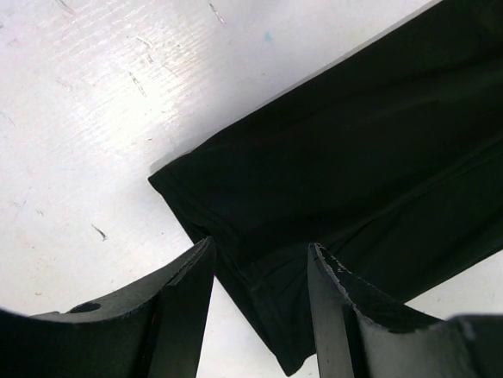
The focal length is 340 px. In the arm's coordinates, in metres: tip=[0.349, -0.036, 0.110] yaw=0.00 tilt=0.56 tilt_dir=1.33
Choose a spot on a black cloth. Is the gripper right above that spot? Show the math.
Black cloth: at (406, 160)
Where the gripper would land: (247, 188)
Error right in the picture ≈ 0.119 m
Error up in the picture ≈ 0.019 m
Picture right, in the arm's axes = (cos(yaw), sin(yaw)) = (cos(0.00), sin(0.00)) = (1.000, 0.000)
Picture up, in the arm's axes = (-sin(yaw), cos(yaw)) = (0.000, 1.000)
Move = error right * picture right + error up * picture up = 0.119 * (1.000, 0.000) + 0.019 * (0.000, 1.000) = (0.119, 0.019) m
Target = tip + move = (0.349, -0.036) + (0.119, 0.019) = (0.468, -0.017) m
Distance to move = sqrt(0.119^2 + 0.019^2) = 0.121 m
Lined up (within 0.02 m)? 0.121 >= 0.02, so no
